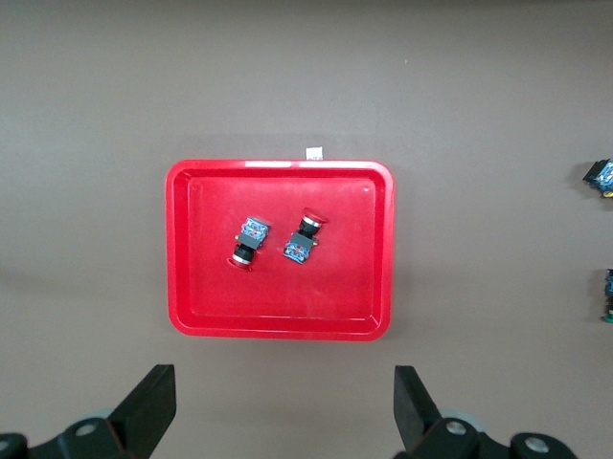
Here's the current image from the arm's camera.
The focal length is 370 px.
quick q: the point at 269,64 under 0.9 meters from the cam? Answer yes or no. yes
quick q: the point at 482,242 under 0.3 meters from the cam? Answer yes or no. no
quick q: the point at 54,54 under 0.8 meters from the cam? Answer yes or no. yes
